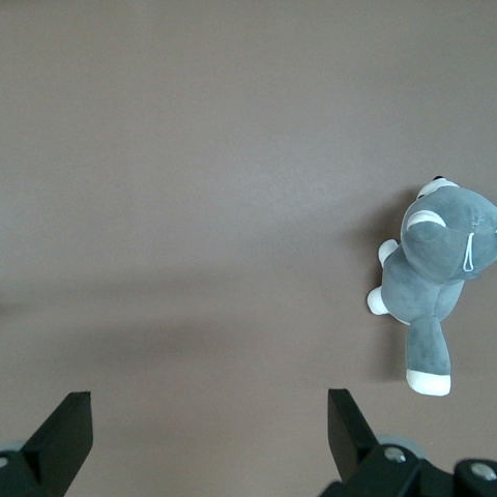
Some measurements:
gap fingertips the toy at x=456, y=232 - 39.3 centimetres.
